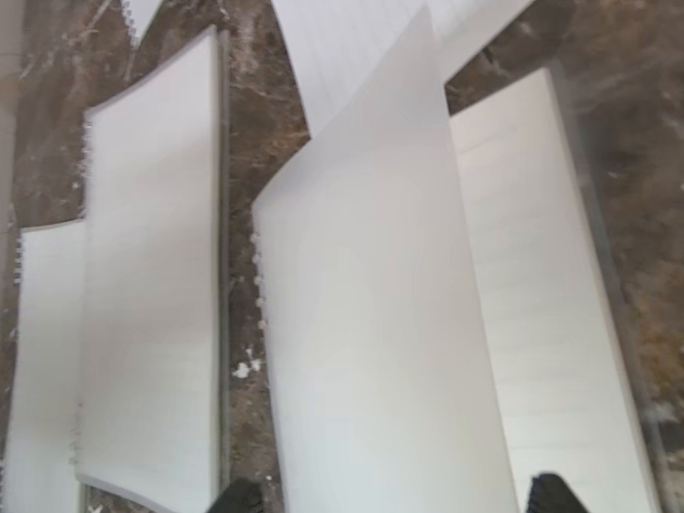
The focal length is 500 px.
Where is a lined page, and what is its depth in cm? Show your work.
Location: (564, 396)
Edge pixels: (494, 377), (618, 347)
Apparent size = sqrt((618 - 494)^2 + (377 - 347)^2) = 128 px
Actual size ≈ 4.0 cm
Distance = focal length * actual size / apparent size = 500 * 4.0 / 128 = 15.6 cm
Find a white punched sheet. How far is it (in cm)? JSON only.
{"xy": [149, 437], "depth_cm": 30.5}
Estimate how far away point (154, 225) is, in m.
0.328
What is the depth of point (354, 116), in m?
0.220
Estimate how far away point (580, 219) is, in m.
0.152
